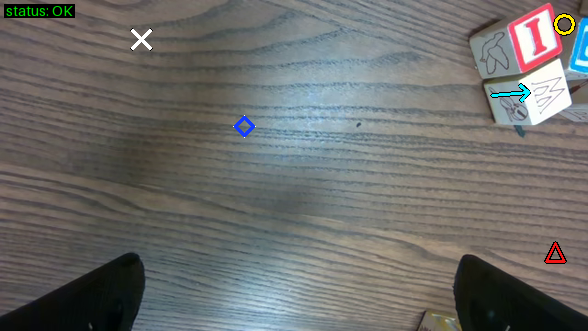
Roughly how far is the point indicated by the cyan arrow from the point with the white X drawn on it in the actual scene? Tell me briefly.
It's about 22.7 cm.

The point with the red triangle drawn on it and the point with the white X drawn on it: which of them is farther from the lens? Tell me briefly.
It would be the point with the red triangle drawn on it.

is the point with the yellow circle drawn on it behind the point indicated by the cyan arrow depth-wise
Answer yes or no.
Yes.

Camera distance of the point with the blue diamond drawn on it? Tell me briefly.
I'd estimate 18.2 cm.

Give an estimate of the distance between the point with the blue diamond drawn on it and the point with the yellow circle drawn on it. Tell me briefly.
My estimate is 23.3 cm.

